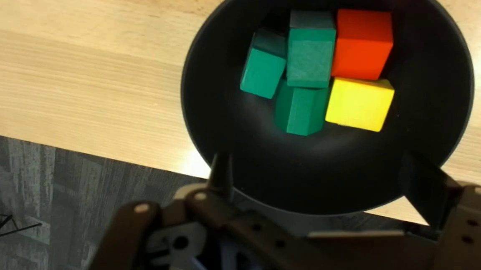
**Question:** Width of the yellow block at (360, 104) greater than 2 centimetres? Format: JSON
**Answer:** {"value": true}

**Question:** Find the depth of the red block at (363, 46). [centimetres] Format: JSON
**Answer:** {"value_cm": 19}

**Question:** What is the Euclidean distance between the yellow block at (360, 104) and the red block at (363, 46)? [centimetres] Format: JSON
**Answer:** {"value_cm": 4}

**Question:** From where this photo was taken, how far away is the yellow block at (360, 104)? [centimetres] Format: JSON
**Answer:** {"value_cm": 21}

